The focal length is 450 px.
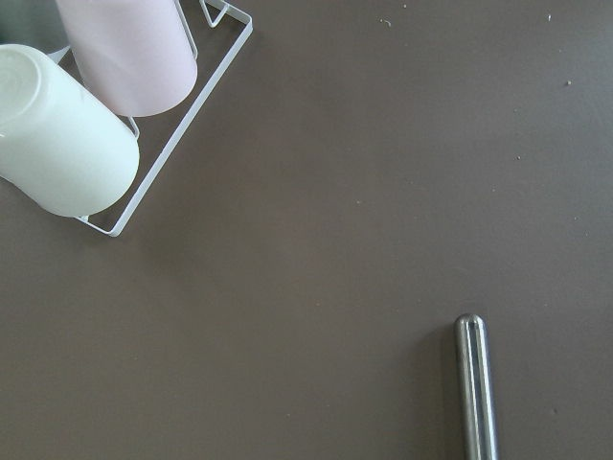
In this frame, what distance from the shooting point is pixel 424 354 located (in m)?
0.37

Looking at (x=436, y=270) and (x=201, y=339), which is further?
(x=436, y=270)

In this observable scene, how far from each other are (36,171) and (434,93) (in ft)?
1.09

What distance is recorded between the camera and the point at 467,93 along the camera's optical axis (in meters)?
0.42

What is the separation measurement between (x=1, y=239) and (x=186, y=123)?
177 millimetres

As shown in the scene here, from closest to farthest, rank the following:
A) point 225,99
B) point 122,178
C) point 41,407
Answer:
1. point 122,178
2. point 41,407
3. point 225,99

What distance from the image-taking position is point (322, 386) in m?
0.36

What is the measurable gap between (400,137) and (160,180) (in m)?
0.21

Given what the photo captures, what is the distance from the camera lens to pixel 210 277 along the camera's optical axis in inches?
14.44

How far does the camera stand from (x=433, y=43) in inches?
16.74

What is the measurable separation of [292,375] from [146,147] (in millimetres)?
228

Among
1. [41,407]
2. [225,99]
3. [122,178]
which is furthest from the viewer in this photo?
[225,99]

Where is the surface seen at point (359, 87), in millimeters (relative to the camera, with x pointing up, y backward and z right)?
(133, -410, 48)

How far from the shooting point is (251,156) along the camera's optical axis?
390mm

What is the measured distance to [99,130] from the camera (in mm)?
255

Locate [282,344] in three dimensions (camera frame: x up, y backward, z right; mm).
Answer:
(-91, -361, -20)

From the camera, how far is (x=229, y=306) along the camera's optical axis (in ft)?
1.19

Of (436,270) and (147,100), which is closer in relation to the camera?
(147,100)

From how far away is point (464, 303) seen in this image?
37.9cm

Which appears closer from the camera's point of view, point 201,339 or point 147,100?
point 147,100

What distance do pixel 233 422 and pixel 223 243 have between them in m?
0.14

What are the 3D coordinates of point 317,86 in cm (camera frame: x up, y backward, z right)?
(13.3, -40.7, 1.0)

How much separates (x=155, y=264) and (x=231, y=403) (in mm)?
127
